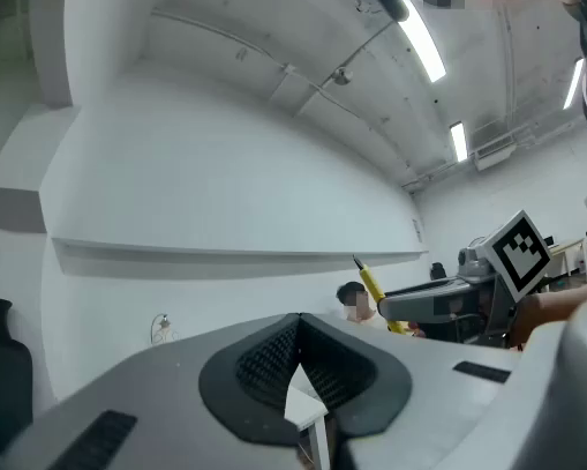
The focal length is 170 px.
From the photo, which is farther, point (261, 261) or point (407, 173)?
point (407, 173)

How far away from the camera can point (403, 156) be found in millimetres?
2447

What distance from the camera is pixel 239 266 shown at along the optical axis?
40.99 inches

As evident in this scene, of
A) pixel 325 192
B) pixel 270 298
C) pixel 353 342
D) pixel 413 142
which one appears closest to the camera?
pixel 353 342

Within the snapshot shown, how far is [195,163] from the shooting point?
0.895m

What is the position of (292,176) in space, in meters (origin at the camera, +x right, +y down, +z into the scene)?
(-0.010, -0.465, 1.328)

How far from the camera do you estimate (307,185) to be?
4.591 ft

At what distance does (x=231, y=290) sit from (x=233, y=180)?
2.166 ft

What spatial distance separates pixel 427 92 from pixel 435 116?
0.463 metres

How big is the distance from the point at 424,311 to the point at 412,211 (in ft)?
12.212

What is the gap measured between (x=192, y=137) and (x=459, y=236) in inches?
174.31

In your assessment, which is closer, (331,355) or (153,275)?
(331,355)

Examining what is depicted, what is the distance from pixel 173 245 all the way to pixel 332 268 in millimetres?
1215

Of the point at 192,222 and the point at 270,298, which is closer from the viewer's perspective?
the point at 192,222

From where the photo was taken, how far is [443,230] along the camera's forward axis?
300.0 centimetres

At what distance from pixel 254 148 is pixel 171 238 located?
0.851 meters

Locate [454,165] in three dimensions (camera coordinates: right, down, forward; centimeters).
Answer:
(320.9, -136.9, 255.0)

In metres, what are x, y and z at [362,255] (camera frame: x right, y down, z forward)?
(0.750, 0.228, 1.802)

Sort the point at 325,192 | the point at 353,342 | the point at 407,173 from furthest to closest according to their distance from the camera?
1. the point at 407,173
2. the point at 325,192
3. the point at 353,342

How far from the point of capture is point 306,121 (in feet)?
5.736

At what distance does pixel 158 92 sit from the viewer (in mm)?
834

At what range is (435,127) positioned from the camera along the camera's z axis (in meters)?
1.891

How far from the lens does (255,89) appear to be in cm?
139.1
